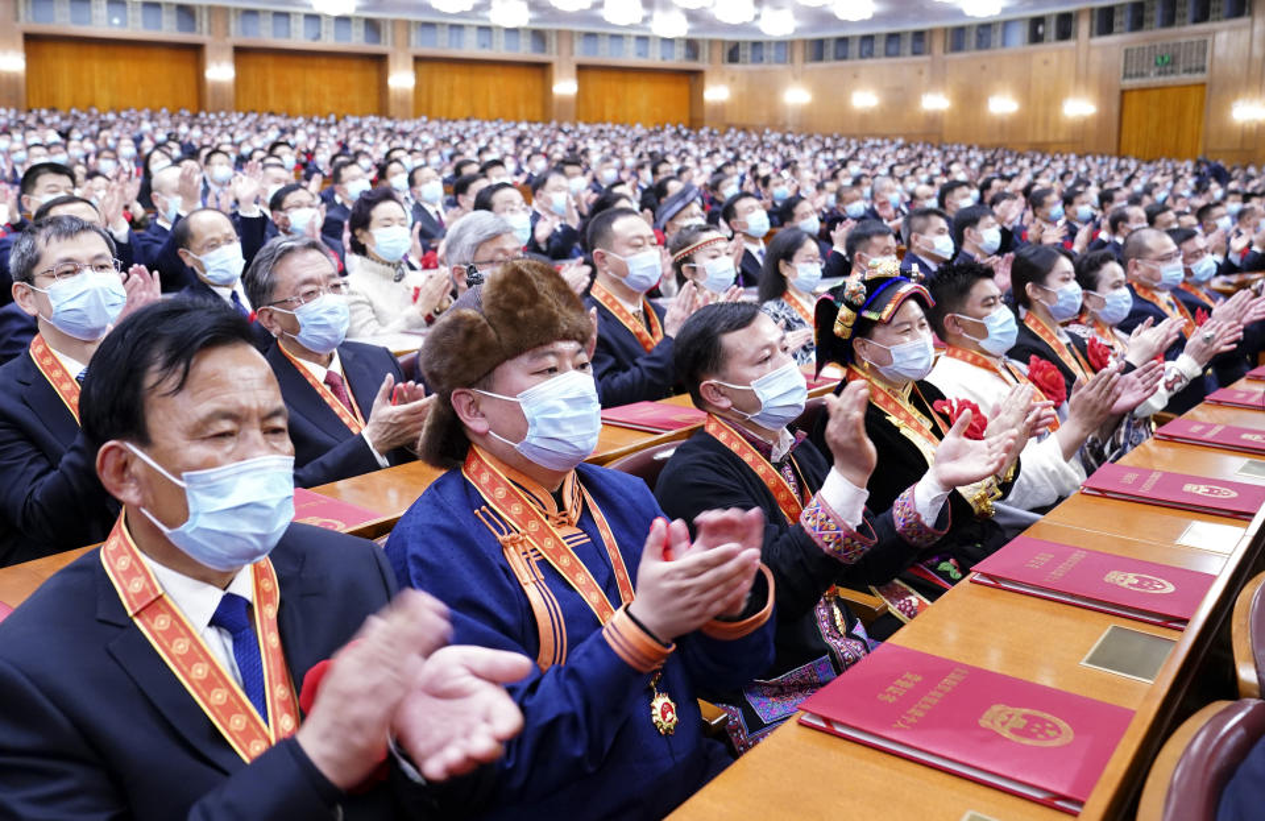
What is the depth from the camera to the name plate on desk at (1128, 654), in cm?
186.7
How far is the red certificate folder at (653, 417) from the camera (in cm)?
373.4
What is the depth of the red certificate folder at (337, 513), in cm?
258.2
